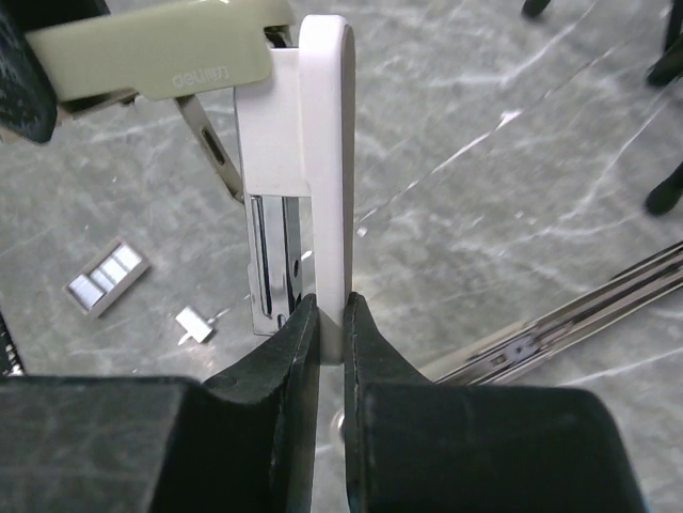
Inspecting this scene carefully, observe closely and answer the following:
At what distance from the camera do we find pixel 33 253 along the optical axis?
0.324 metres

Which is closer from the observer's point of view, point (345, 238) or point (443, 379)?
point (345, 238)

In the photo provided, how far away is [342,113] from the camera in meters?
0.105

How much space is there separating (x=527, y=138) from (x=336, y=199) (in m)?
0.288

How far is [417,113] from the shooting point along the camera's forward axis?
355mm

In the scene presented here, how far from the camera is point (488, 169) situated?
13.23 inches

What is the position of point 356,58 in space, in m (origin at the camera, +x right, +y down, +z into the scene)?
(0.007, -0.176, 0.377)

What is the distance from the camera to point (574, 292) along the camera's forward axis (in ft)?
0.990

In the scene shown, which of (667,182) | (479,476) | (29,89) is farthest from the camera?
(667,182)

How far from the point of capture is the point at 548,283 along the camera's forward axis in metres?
0.304

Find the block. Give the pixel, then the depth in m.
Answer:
(106, 278), 0.305 m

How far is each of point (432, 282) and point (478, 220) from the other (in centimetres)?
6.2

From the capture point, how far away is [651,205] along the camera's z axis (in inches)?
12.40

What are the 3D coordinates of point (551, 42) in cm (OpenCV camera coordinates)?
(18.3, -19.2, 37.6)

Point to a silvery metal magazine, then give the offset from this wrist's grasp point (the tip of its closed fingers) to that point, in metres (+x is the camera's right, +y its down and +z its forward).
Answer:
(271, 267), offset (-0.019, -0.014, -0.020)

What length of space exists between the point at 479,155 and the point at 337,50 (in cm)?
26.6

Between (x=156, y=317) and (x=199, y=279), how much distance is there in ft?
0.133

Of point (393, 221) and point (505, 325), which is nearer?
point (505, 325)

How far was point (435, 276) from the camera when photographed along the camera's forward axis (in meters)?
0.309
